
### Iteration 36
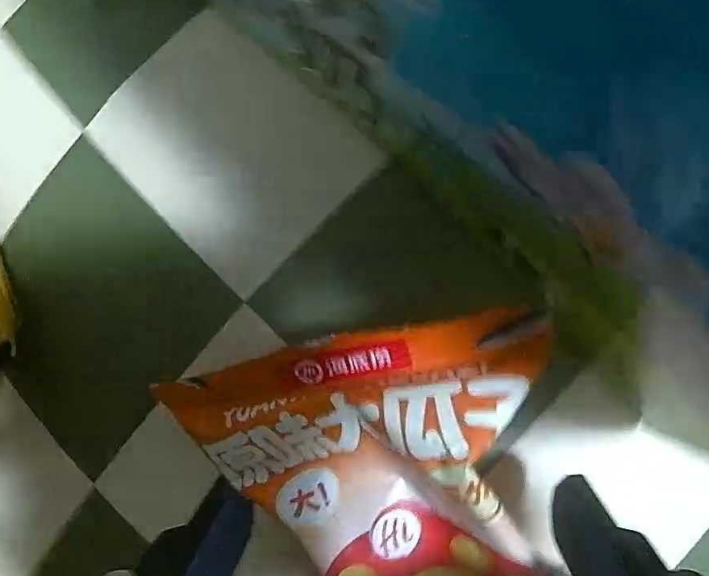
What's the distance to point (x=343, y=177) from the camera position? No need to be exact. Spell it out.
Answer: twelve centimetres
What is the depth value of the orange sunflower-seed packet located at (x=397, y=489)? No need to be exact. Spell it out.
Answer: eleven centimetres
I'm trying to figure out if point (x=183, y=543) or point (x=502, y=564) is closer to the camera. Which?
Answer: point (x=183, y=543)

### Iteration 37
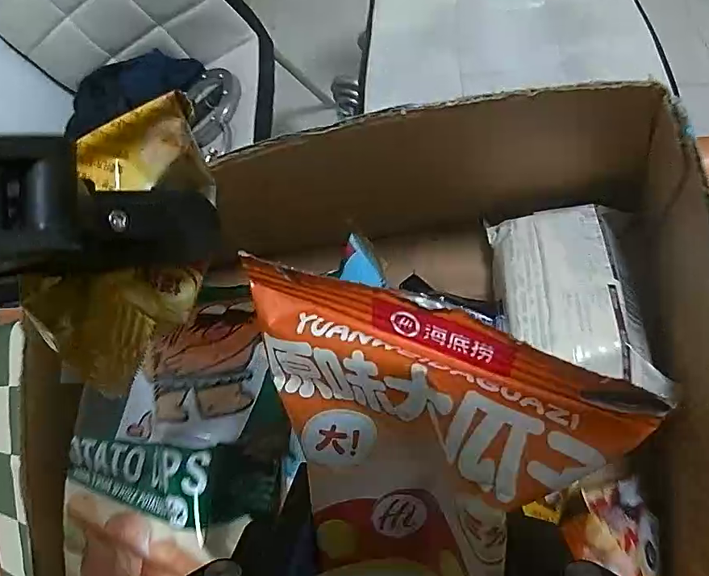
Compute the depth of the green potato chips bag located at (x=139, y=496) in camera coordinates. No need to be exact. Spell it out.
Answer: nineteen centimetres
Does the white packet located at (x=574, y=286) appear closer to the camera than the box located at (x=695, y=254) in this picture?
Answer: no
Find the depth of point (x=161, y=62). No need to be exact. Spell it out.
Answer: seventy-nine centimetres
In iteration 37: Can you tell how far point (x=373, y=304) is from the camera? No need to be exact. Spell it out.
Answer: eight centimetres
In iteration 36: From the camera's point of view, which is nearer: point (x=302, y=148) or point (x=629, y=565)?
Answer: point (x=629, y=565)
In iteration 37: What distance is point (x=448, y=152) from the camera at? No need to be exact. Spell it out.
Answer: eighteen centimetres
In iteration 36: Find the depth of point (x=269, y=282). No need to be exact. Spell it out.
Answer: twelve centimetres
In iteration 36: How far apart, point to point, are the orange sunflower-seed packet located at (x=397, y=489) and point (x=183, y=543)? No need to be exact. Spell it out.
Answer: five centimetres
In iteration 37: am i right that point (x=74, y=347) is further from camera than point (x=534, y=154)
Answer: no
